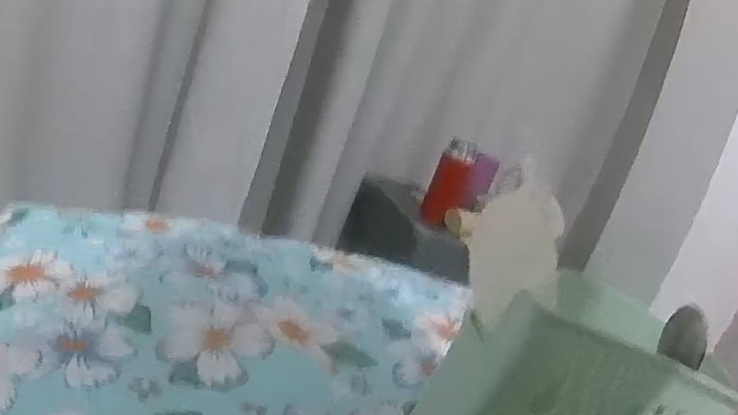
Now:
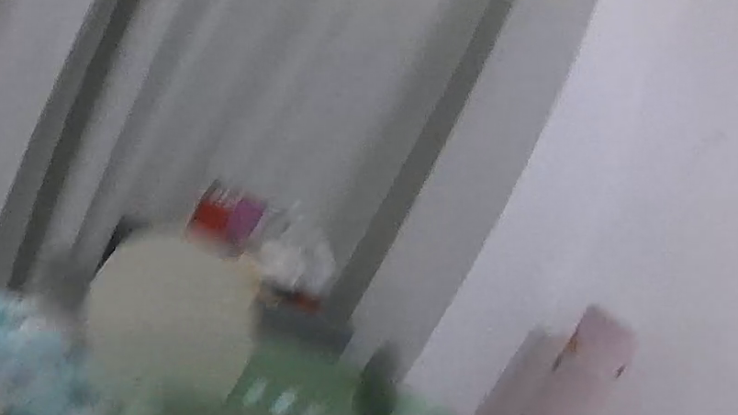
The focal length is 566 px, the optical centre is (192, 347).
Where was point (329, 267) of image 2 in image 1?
[560, 223]
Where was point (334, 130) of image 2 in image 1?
[557, 85]
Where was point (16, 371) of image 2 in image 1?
[340, 307]
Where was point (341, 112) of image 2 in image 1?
[561, 67]
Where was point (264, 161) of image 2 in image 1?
[495, 116]
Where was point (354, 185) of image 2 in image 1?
[580, 140]
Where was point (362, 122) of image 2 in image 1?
[581, 76]
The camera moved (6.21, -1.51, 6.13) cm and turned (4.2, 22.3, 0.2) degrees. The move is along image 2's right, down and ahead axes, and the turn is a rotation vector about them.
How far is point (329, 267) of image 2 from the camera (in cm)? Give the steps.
Match in image 1: (560, 223)
Lens distortion: too large to triangulate
Estimated depth ≈ 147.7 cm
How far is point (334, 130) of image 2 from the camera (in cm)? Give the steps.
Match in image 1: (557, 85)
Lens distortion: too large to triangulate
Estimated depth ≈ 138.5 cm
